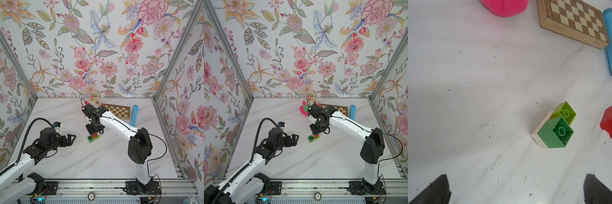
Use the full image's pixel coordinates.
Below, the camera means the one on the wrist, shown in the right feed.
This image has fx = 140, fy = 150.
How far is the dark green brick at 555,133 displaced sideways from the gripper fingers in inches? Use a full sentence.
The horizontal offset in the image from the tool tip to the dark green brick at 555,133 is 2.2 inches right.
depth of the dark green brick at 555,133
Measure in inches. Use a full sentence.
The dark green brick at 555,133 has a depth from the camera of 7.9 inches.
